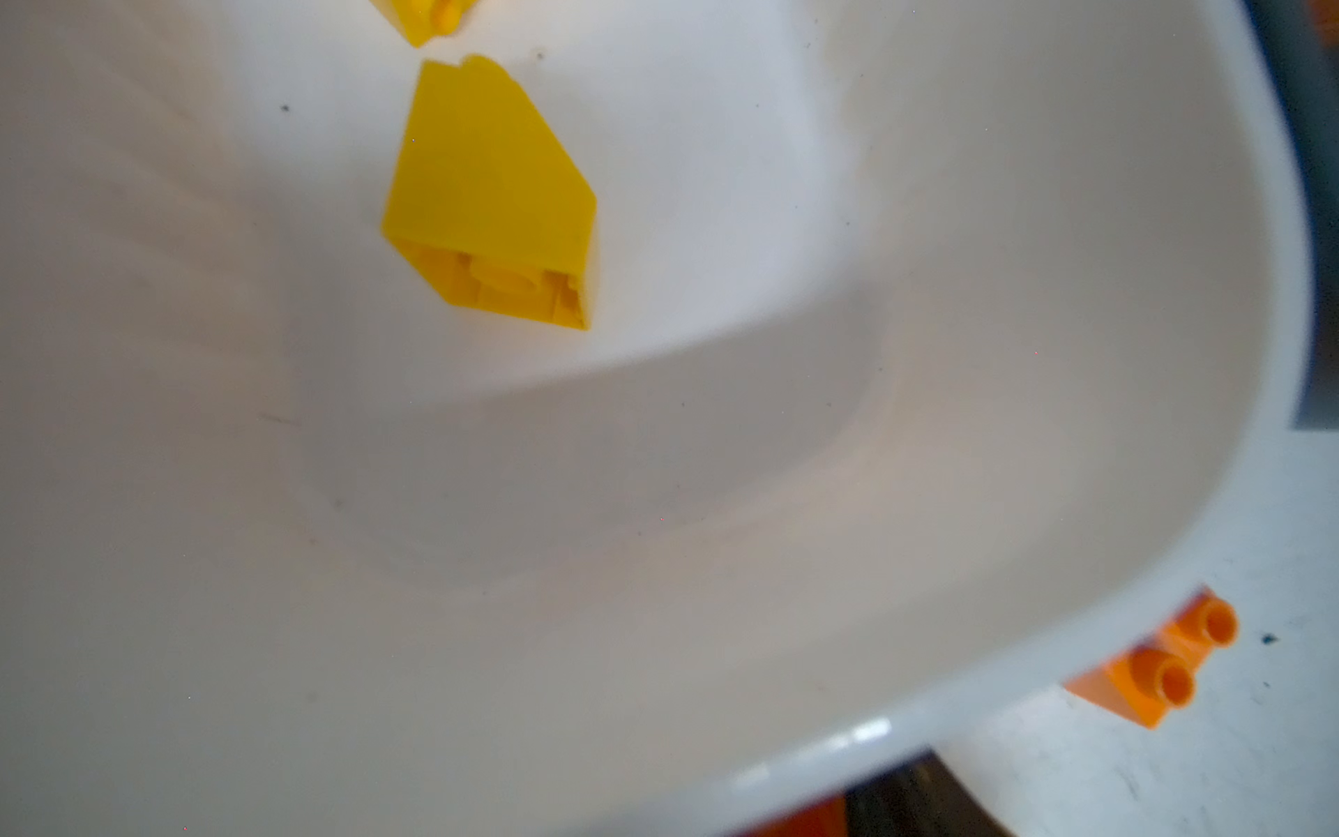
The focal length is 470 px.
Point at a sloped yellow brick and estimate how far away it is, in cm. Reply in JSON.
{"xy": [493, 189], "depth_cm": 7.4}
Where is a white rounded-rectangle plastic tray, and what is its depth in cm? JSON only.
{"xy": [723, 507], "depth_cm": 10.3}
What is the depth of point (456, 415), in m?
0.098
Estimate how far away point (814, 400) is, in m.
0.109
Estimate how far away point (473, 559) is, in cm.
9.6
